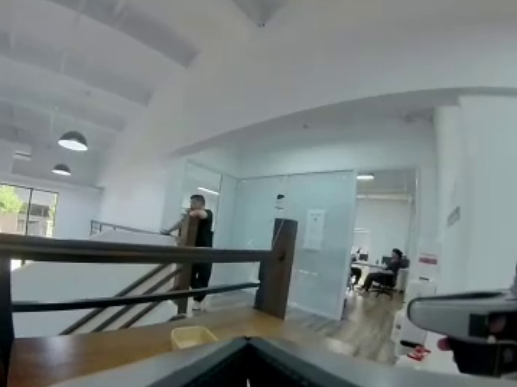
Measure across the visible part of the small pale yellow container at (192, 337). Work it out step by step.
True size ≈ 13.1 cm
Edges: (170, 340), (212, 332)
Apparent size = √((212 - 170)² + (340 - 332)²) = 43 px
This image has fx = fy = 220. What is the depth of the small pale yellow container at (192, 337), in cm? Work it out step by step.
Distance from the camera = focal length · true size / apparent size = 220 · 13.1 / 43 = 67.0 cm
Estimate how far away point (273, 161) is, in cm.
408.2
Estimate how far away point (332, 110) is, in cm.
154.8
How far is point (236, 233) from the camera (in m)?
4.62
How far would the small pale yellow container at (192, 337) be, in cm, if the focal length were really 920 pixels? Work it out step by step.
Distance from the camera = focal length · true size / apparent size = 920 · 13.1 / 43 = 280.3 cm
